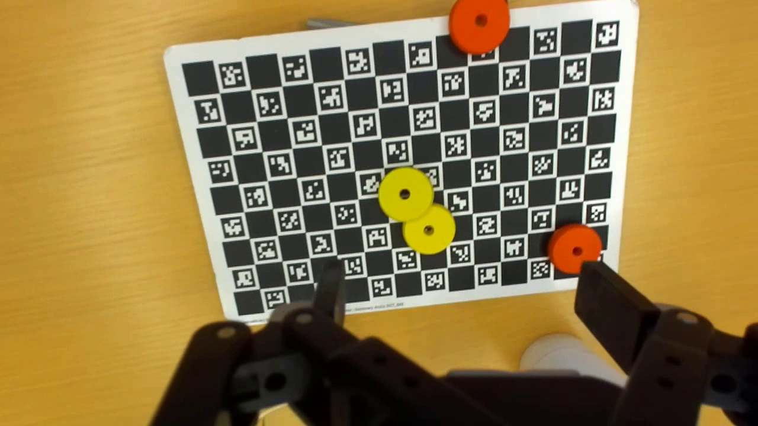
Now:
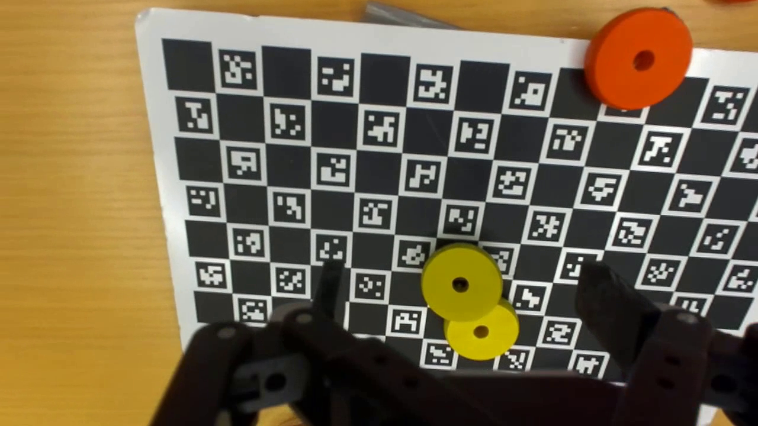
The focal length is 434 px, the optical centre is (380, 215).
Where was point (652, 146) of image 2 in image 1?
[508, 76]
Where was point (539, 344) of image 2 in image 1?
[475, 237]
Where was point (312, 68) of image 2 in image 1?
[280, 65]
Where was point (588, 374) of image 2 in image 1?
[517, 255]
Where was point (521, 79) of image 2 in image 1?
[413, 48]
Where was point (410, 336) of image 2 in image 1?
[382, 249]
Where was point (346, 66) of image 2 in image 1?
[300, 60]
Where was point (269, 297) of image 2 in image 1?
[276, 237]
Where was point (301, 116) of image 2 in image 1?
[277, 99]
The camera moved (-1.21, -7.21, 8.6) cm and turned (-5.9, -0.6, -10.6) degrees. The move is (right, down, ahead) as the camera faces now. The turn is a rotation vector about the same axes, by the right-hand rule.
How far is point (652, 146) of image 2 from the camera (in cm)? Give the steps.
Same point in image 1: (508, 76)
Lens distortion: small
Without the rotation = (508, 76) rotated by (5.9, 0.6, 10.6) degrees = (546, 52)
Disparity in x = 546 − 652 = -106 px
Pixels from centre = 546 − 380 = 166 px
Depth = (focal length × move right − pixels from centre × move ahead) / disparity = (434 × (-1.21) − 166 × 8.6) / (-106) = (-525.14 − 1427.6) / (-106) = -1952.74 / (-106) = 18.4 cm
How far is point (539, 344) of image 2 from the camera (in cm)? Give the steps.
Same point in image 1: (475, 237)
Lens distortion: small
Without the rotation = (475, 237) rotated by (5.9, 0.6, 10.6) degrees = (478, 210)
Disparity in y = 210 − 344 = -134 px
Pixels from centre = 210 − 215 = -5 px
Depth = (focal length × move down − pixels from centre × move ahead) / disparity = (434 × (-7.21) − (-5) × 8.6) / (-134) = (-3129.14 − (-43)) / (-134) = -3086.14 / (-134) = 23.0 cm
